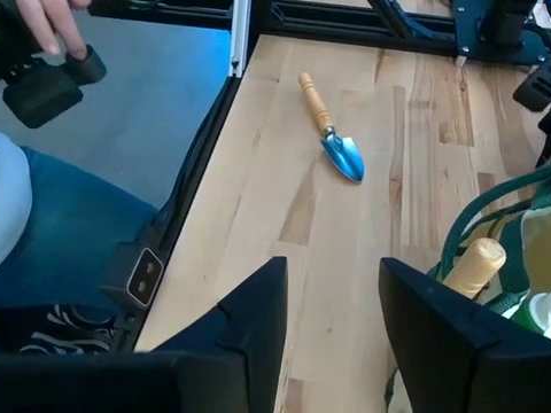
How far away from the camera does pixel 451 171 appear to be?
431 millimetres

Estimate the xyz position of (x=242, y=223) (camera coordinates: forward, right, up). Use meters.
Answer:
(0.405, -0.034, -0.018)

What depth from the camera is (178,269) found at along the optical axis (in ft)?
1.246

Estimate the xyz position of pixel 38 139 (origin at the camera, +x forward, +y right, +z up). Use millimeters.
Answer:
(1593, -972, 276)

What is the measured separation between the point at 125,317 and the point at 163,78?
5.304 ft

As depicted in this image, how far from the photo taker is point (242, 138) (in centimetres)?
47.2

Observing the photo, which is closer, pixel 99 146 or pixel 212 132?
pixel 212 132

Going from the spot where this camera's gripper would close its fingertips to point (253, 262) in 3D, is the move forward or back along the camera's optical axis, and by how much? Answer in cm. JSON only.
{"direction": "forward", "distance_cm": 27.1}

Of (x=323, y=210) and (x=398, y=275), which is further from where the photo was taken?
(x=323, y=210)

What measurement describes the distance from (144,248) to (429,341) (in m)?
0.303

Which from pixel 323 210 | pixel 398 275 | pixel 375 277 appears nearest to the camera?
pixel 398 275

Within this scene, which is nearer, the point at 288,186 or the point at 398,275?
the point at 398,275

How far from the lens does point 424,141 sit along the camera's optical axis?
45.7 cm

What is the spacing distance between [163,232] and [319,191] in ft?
0.571

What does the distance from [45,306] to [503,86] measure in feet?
2.592

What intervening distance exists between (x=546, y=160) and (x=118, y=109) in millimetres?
1644

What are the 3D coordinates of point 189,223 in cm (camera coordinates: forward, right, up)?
(40.8, -9.1, -1.8)

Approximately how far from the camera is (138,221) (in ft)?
2.046

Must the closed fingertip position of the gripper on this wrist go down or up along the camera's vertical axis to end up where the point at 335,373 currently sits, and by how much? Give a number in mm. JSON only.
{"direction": "down", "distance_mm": 126}

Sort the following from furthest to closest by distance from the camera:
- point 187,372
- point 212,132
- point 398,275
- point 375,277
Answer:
1. point 212,132
2. point 375,277
3. point 398,275
4. point 187,372

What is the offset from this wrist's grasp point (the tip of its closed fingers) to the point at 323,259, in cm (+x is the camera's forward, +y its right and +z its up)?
(26.9, 3.0, -3.6)

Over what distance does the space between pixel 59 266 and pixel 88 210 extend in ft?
0.312

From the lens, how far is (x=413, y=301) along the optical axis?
78 millimetres

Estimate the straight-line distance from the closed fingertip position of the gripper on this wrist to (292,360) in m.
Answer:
0.248

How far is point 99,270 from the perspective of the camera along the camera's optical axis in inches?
23.58

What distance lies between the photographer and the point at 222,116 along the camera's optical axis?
49.4 centimetres

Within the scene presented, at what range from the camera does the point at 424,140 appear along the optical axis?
1.504 feet
